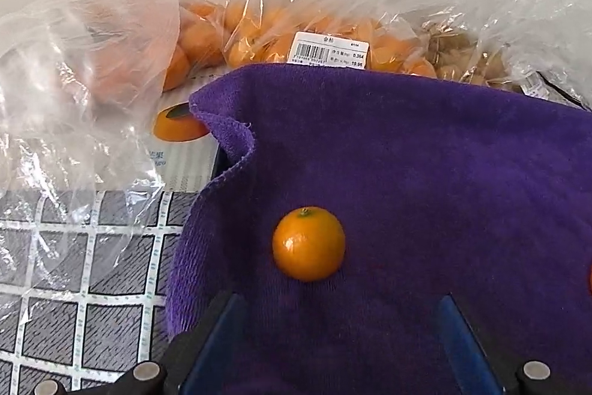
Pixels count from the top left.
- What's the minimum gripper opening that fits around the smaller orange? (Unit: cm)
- 3.3 cm
